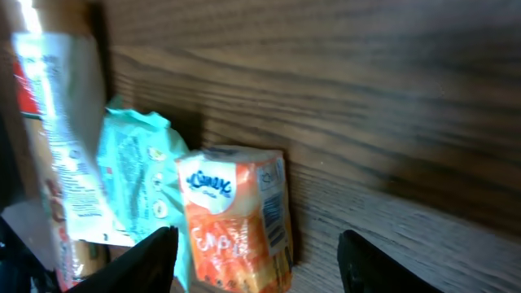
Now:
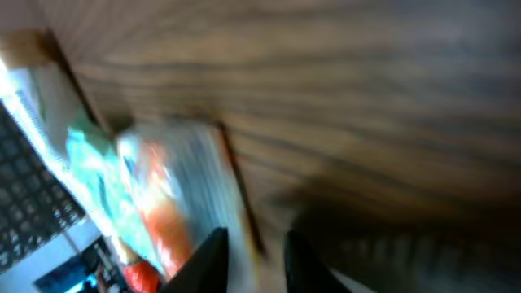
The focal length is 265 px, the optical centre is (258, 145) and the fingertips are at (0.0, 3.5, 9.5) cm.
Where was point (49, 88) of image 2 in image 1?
[84, 62]
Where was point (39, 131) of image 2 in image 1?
[58, 106]
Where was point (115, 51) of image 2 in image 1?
[215, 48]
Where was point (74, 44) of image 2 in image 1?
[144, 27]
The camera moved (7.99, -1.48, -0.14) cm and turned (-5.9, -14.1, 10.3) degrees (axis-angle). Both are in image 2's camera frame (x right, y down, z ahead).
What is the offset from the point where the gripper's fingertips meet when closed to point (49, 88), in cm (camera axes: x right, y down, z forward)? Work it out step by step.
In image 1: (84, 62)
Lens distortion: small
Corrected for the turn = (84, 62) rotated by (5.9, 14.1, -10.3) degrees = (149, 68)
Shift in x = 149 − 49 = 100 px
Pixels from centre = 149 − 258 = -109 px
Depth = (focal length × move right − pixels from centre × move ahead) / shift = (265 × 7.99 − (-109) × (-0.14)) / 100 = (2117.35 − 15.26) / 100 = 2102.09 / 100 = 21.0 cm
Right of the camera ≈ -16.8 cm
Down from the camera ≈ -4.6 cm
Offset = (right, down, depth) − fingertips = (-16.8, -4.6, 21.0) − (0.0, 3.5, 9.5) = (-16.8, -8.1, 11.5) cm
Between the fingers? no
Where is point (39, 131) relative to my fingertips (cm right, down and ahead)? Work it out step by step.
In image 1: (58, 106)
Lens distortion: small
Corrected for the turn = (58, 106) rotated by (5.9, 14.1, -10.3) degrees = (139, 112)
Shift in x = 139 − 39 = 100 px
Pixels from centre = 139 − 258 = -119 px
Depth = (focal length × move right − pixels from centre × move ahead) / shift = (265 × 7.99 − (-119) × (-0.14)) / 100 = (2117.35 − 16.66) / 100 = 2100.69 / 100 = 21.0 cm
Right of the camera ≈ -17.6 cm
Down from the camera ≈ -1.1 cm
Offset = (right, down, depth) − fingertips = (-17.6, -1.1, 21.0) − (0.0, 3.5, 9.5) = (-17.6, -4.6, 11.5) cm
Between the fingers? no
